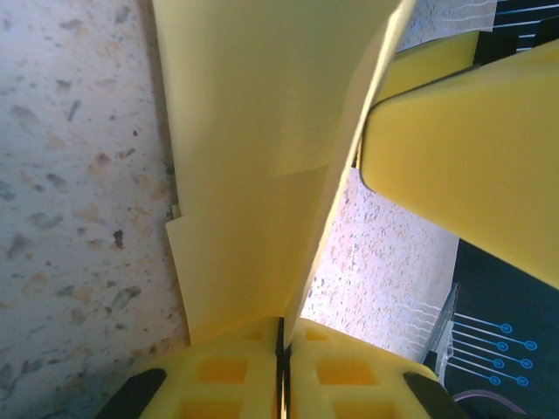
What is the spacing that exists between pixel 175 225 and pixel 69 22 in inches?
1.56

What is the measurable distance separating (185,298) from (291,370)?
30 millimetres

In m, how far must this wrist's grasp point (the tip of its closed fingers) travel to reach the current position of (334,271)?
0.06

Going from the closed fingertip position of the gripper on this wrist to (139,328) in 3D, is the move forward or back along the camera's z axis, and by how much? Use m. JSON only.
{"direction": "back", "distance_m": 0.023}

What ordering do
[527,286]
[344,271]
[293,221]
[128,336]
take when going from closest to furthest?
1. [128,336]
2. [293,221]
3. [344,271]
4. [527,286]

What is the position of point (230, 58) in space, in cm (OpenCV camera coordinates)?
(-1.0, -3.1, 6.9)

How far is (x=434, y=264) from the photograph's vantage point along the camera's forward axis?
0.37 metres

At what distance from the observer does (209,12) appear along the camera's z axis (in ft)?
0.21

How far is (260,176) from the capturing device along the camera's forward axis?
0.08 m

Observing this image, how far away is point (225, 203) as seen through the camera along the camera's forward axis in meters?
0.08

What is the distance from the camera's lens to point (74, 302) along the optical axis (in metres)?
0.06

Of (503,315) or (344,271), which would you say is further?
(503,315)

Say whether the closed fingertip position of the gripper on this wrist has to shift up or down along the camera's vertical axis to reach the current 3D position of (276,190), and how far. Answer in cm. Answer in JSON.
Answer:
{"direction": "up", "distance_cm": 3.9}

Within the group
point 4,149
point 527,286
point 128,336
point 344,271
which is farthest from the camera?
point 527,286

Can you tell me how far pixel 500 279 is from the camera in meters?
0.59

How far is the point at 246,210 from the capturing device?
0.08 m

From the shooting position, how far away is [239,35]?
69mm

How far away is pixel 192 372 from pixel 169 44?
0.198 feet

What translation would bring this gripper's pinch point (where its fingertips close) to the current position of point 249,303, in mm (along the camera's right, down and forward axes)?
(-10, -8, 0)

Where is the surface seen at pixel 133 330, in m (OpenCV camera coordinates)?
(-0.030, 0.025, 0.069)

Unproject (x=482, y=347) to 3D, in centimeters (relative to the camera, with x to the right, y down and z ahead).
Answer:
(38.0, 26.0, 62.9)

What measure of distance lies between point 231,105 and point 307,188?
0.03m

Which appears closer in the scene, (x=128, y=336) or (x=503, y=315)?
(x=128, y=336)

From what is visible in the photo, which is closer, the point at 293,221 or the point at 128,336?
the point at 128,336

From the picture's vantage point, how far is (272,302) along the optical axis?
9.9 centimetres

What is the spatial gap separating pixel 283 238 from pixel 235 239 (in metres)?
0.01

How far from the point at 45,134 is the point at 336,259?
0.12m
